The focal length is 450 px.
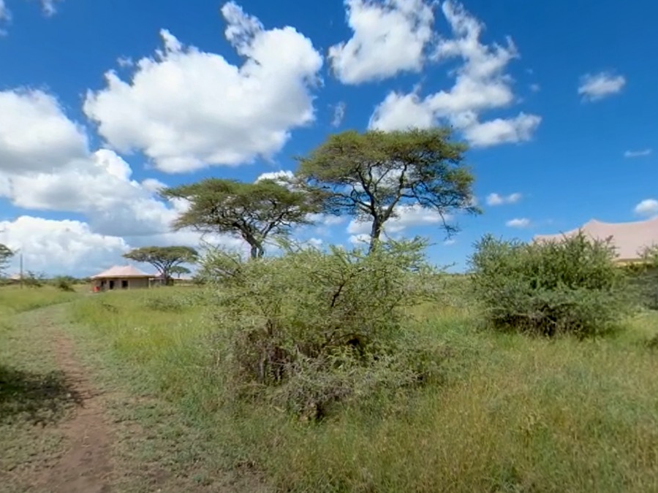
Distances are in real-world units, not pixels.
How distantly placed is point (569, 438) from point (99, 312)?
50.6ft

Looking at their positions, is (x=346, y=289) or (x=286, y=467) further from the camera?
(x=346, y=289)

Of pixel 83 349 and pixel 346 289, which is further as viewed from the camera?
pixel 83 349

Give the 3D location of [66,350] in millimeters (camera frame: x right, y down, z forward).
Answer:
(-5386, 2127, 8890)

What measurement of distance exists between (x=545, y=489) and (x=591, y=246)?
7721 millimetres

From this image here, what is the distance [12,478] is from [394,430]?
3104 millimetres

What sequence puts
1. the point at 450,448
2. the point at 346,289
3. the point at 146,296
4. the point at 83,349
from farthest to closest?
the point at 146,296 > the point at 83,349 > the point at 346,289 > the point at 450,448

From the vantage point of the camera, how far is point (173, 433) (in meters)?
4.39

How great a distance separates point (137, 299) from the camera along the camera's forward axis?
837 inches

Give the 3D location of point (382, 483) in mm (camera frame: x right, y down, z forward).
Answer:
(371, 1676, 3178)

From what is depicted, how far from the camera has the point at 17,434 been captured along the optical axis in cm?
422

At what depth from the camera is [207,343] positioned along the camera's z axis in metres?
5.67

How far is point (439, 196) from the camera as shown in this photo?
73.2 feet

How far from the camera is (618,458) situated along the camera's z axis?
3142mm

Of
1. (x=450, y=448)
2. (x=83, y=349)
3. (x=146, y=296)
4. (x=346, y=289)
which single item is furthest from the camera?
(x=146, y=296)

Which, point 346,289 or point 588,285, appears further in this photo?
point 588,285

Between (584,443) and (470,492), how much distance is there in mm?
1065

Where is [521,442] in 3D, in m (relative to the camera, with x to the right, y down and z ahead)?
(1.44, 1.47, 3.43)

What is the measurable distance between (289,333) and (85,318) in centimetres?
1204

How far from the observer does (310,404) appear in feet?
14.8

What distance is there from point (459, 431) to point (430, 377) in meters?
1.66

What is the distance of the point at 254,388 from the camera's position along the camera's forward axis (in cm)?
507

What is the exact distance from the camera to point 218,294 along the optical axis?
5513mm
